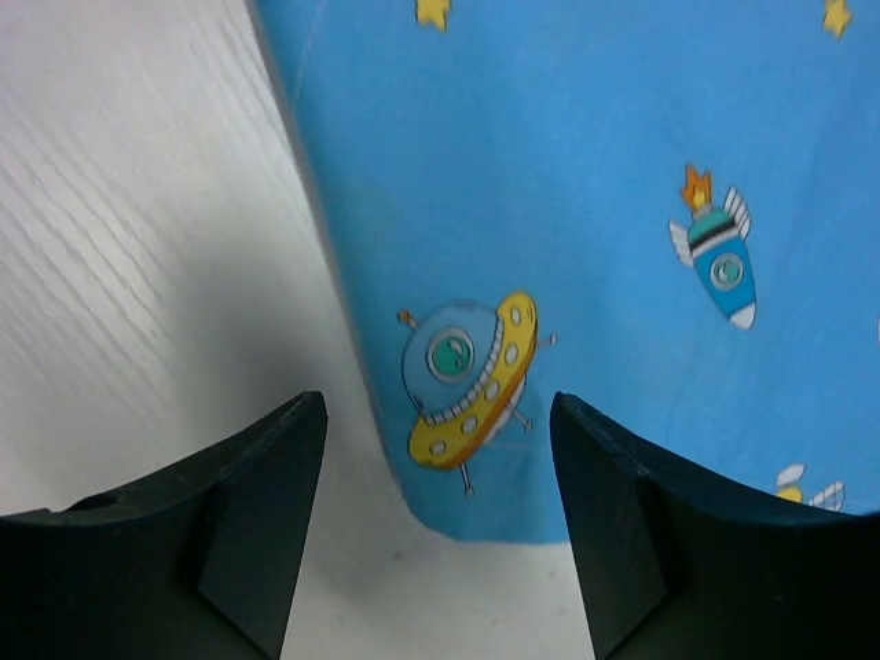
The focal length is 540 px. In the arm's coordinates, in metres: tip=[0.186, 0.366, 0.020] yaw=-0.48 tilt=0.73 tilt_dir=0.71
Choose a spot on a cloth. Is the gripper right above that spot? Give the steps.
Cloth: pixel (609, 202)
Where the gripper would land: (423, 391)
Offset right in the image: about 0.060 m
Offset up in the image: about 0.055 m
Image right, in the arm's axes = (cos(yaw), sin(yaw)) = (cos(-0.48), sin(-0.48)) = (0.887, -0.462)
Image up, in the arm's axes = (-sin(yaw), cos(yaw)) = (0.462, 0.887)
Move = offset right * image right + offset up * image up = 0.060 * (0.887, -0.462) + 0.055 * (0.462, 0.887) = (0.079, 0.021) m
Goal = tip + move = (0.186, 0.366) + (0.079, 0.021) = (0.265, 0.387) m
Distance to move = sqrt(0.079^2 + 0.021^2) = 0.082 m
Lined up (within 0.02 m)? 0.082 >= 0.02, so no
